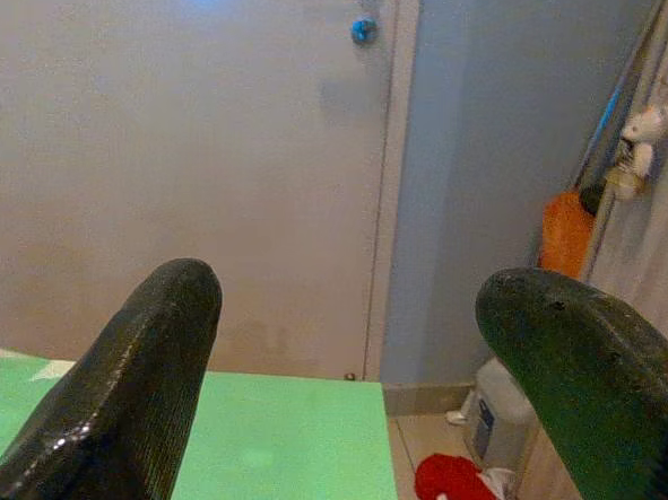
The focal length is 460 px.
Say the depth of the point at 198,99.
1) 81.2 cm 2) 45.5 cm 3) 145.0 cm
1) 81.2 cm
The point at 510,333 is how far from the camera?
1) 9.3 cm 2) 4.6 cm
1) 9.3 cm
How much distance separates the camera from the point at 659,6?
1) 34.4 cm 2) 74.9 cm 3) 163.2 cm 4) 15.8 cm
2) 74.9 cm
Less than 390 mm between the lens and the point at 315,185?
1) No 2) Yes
1) No
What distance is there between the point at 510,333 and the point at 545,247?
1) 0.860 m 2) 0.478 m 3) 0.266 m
1) 0.860 m
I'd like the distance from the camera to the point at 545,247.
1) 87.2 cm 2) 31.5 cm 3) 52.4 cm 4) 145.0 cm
1) 87.2 cm
